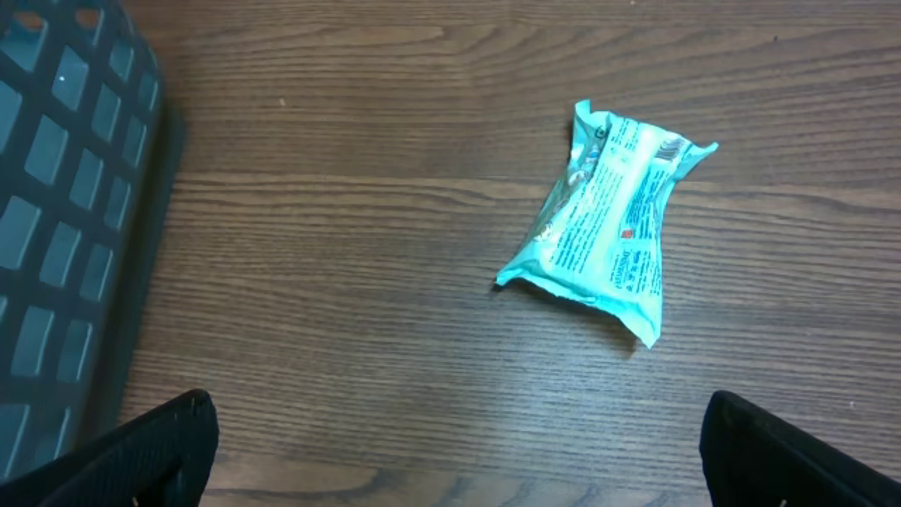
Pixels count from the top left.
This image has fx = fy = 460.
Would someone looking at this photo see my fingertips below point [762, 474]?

No.

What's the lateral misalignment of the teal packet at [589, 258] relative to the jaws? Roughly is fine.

Right by 0.07 meters.

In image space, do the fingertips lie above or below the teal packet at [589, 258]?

Below.

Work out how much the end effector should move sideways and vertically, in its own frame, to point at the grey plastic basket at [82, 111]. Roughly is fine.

Left by 0.16 meters and up by 0.04 meters.

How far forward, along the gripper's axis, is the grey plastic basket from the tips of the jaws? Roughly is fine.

Roughly 0.13 meters.

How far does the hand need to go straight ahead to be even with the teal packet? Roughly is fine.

Roughly 0.13 meters.

